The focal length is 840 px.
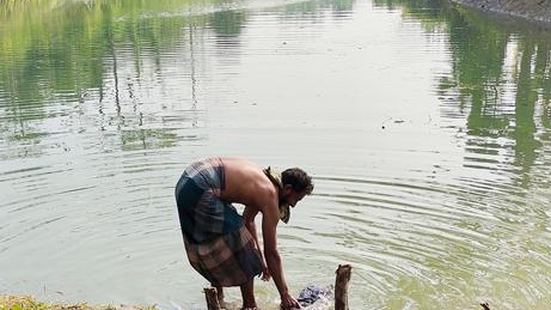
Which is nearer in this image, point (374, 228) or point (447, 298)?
point (447, 298)

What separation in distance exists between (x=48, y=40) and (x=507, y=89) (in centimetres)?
997

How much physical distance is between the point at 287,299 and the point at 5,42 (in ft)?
46.0

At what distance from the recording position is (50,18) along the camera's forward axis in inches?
891

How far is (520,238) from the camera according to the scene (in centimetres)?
633

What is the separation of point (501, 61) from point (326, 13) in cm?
1038

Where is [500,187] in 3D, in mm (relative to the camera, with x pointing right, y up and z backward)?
(1855, -269, -7441)

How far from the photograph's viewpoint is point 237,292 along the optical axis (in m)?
5.58

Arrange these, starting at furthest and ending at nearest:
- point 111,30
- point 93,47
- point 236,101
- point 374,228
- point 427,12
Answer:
point 427,12
point 111,30
point 93,47
point 236,101
point 374,228

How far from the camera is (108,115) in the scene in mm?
10120

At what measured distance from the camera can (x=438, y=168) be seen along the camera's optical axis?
8.01 m

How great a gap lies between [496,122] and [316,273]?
4744 mm

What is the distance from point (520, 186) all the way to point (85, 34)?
13369 millimetres

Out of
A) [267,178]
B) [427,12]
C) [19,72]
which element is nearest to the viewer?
[267,178]

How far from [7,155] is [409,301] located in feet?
15.1

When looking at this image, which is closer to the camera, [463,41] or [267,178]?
[267,178]

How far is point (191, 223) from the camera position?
15.8ft

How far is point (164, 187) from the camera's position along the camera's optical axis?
24.0 ft

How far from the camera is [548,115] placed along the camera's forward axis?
10278 mm

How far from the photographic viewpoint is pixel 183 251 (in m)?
6.05

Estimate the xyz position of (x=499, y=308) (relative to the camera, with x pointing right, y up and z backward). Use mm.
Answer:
(1324, -921, -5350)

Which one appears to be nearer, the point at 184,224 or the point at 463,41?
the point at 184,224

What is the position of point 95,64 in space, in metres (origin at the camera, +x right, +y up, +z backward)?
(-3.13, 1.59, -14.35)
